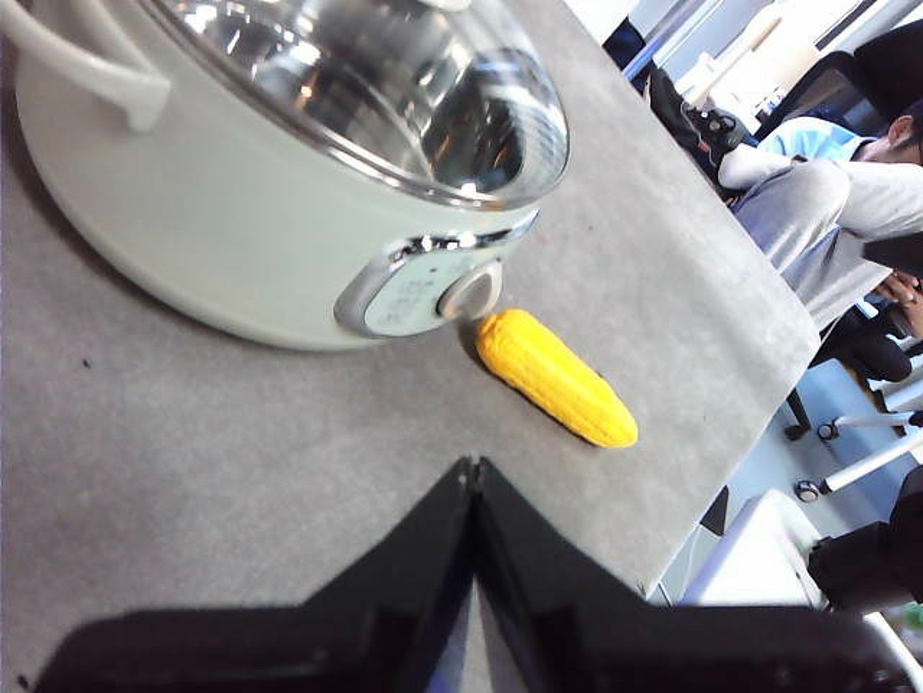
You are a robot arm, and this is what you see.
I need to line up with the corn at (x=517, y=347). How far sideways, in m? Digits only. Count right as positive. 0.028
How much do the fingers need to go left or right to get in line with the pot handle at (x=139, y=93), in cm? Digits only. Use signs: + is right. -11.2
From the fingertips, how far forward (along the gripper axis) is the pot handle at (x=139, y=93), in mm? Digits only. 122
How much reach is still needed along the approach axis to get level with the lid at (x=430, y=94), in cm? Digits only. 33.1
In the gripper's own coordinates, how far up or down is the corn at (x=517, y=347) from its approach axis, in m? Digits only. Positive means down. 0.074
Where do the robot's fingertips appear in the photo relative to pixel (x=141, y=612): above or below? above
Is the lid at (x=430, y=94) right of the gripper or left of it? left
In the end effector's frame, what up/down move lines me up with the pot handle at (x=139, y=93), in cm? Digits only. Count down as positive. -7.4
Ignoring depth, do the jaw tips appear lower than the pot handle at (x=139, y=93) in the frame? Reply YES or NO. YES
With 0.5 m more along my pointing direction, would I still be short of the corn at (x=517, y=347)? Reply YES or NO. NO
